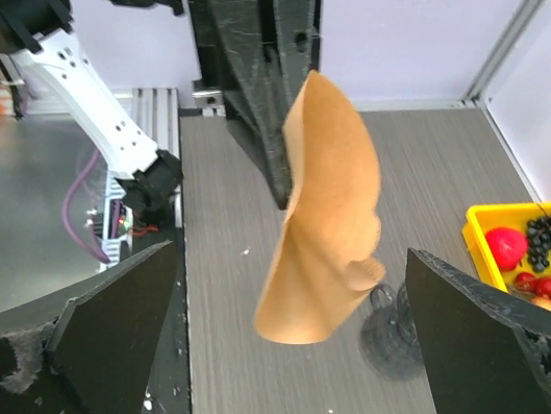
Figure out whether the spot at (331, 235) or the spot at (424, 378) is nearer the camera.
The spot at (331, 235)

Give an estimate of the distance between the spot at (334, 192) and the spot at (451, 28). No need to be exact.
Around 34 in

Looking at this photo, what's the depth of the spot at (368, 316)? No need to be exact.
Around 26 in

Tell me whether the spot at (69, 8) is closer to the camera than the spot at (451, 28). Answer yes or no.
Yes

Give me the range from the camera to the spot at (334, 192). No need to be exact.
Around 6 in

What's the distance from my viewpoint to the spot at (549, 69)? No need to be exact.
Around 31 in

